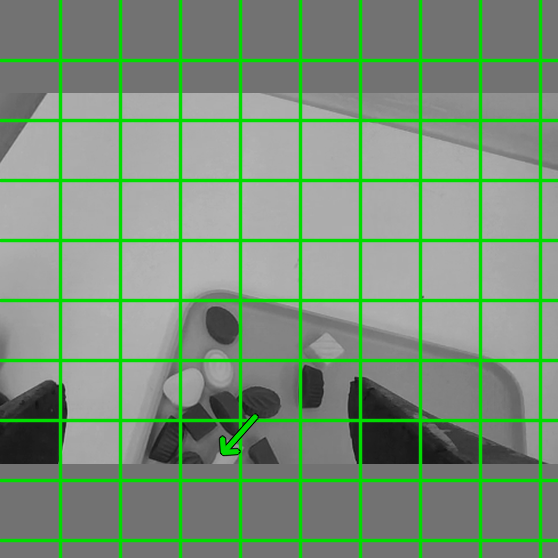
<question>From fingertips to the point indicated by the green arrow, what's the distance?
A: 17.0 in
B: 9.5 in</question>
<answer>B: 9.5 in</answer>
